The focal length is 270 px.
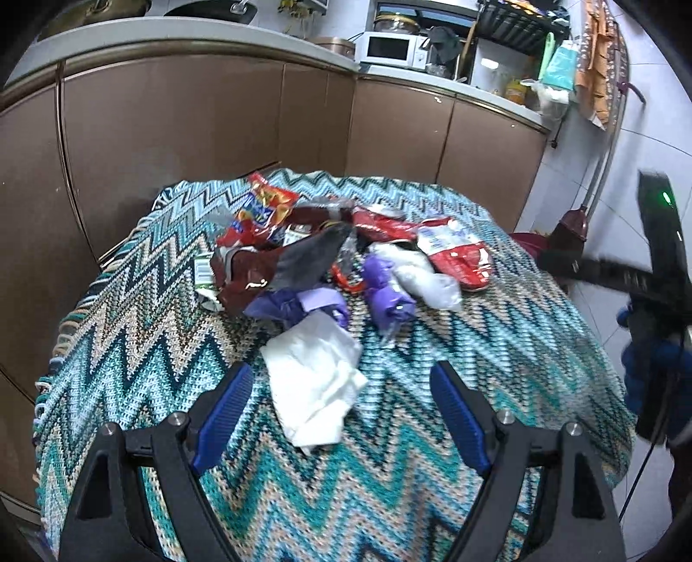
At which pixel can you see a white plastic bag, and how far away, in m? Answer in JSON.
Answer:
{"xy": [426, 276], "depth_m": 0.232}

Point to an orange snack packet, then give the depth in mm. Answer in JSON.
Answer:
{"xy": [264, 207], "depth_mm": 213}

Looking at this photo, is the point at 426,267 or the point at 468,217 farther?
the point at 468,217

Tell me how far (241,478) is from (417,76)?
1307mm

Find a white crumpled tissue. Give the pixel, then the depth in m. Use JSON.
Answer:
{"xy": [316, 385], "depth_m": 0.148}

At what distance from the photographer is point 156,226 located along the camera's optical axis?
28.7 centimetres

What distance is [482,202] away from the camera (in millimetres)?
1081

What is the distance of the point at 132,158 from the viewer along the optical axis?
28.2cm

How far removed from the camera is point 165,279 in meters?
0.22

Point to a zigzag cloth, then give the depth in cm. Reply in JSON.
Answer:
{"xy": [389, 484], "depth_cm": 12.4}

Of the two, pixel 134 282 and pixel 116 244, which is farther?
pixel 116 244

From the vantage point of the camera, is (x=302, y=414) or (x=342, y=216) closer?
(x=302, y=414)

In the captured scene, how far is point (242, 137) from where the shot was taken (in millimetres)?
510

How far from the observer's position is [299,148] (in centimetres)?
76.8

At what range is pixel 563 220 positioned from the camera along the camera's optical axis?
0.66 meters

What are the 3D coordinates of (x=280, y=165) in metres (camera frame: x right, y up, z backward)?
(-0.186, 0.373, -0.712)

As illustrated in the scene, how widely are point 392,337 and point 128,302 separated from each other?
0.24 metres

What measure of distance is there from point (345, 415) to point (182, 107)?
20.50 inches

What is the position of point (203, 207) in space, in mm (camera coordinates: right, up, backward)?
(-205, 123, -339)

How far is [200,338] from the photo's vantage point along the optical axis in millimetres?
183

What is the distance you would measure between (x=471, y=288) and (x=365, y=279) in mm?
123
